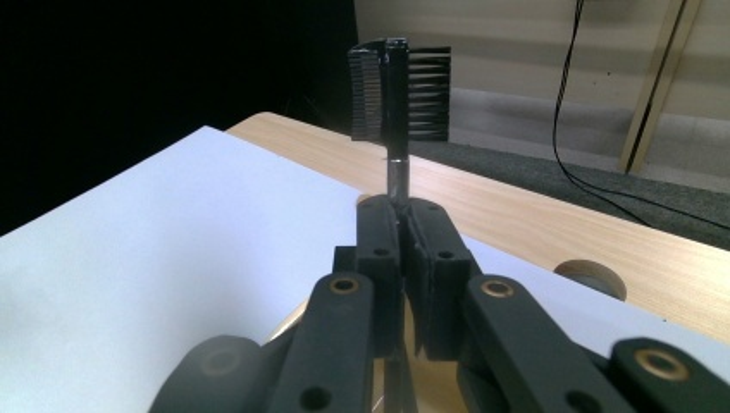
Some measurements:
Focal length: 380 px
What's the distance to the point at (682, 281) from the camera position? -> It's about 0.271 metres away.
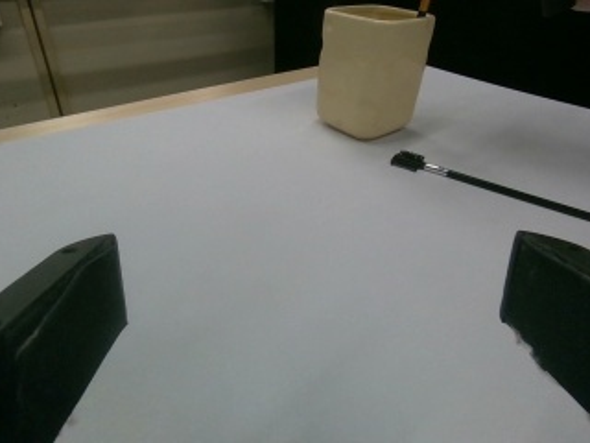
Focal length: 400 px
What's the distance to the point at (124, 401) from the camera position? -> It's about 0.170 metres away.
